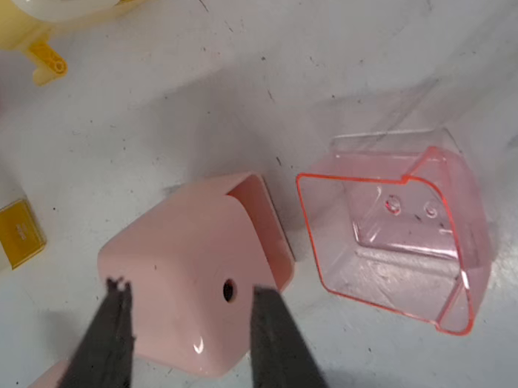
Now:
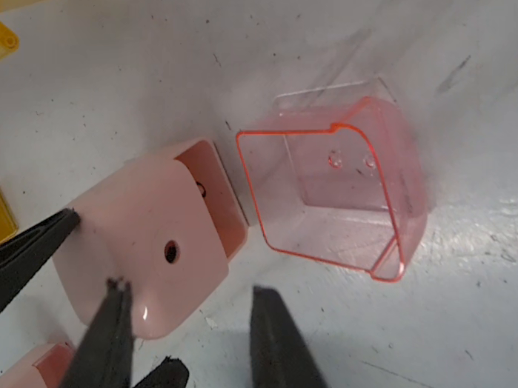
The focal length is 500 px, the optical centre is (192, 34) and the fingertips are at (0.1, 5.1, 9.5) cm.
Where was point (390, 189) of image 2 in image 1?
[461, 243]
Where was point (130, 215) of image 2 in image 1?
[189, 251]
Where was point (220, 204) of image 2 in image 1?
[269, 239]
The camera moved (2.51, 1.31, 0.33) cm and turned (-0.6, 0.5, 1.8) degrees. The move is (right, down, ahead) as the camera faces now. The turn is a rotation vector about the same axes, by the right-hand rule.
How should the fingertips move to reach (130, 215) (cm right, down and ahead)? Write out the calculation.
Same point in image 1: (189, 251)
Lens distortion: small
Without the rotation = (189, 251) rotated by (0.6, -0.5, -1.8) degrees = (191, 245)
Shift in x = 191 - 130 = 61 px
Pixels from centre = 191 - 192 = -1 px
Depth = (focal length * move right - pixels from centre * move ahead) / shift = (500 * 2.51 - (-1) * 0.33) / 61 = (1255 - (-0.33)) / 61 = 1255.33 / 61 = 20.6 cm
Right of the camera ≈ -2.6 cm
Down from the camera ≈ 7.0 cm
Offset = (right, down, depth) - fingertips = (-2.6, 7.0, 20.6) - (0.1, 5.1, 9.5) = (-2.7, 1.9, 11.1) cm
Between the fingers? no
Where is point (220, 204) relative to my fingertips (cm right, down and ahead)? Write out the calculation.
Same point in image 1: (269, 239)
Lens distortion: small
Without the rotation = (269, 239) rotated by (0.6, -0.5, -1.8) degrees = (271, 230)
Shift in x = 271 - 220 = 51 px
Pixels from centre = 271 - 192 = 79 px
Depth = (focal length * move right - pixels from centre * move ahead) / shift = (500 * 2.51 - 79 * 0.33) / 51 = (1255 - 26.07) / 51 = 1228.93 / 51 = 24.1 cm
Right of the camera ≈ 1.3 cm
Down from the camera ≈ 7.7 cm
Offset = (right, down, depth) - fingertips = (1.3, 7.7, 24.1) - (0.1, 5.1, 9.5) = (1.2, 2.6, 14.6) cm
Between the fingers? no
